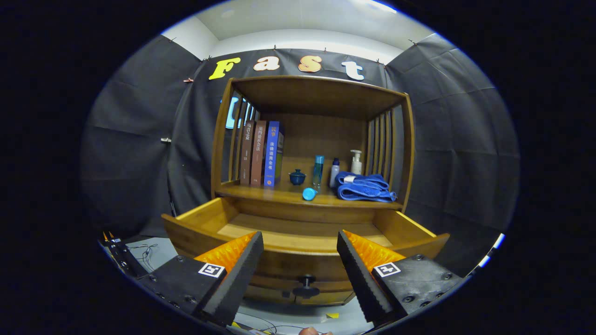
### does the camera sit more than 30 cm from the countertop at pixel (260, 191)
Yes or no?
Yes

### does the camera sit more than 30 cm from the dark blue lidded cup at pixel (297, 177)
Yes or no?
Yes

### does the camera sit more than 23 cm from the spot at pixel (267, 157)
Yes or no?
Yes

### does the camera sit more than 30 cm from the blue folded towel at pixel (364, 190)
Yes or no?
Yes

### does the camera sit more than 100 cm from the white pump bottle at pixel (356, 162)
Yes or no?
No

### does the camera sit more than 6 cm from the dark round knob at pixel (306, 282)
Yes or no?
Yes

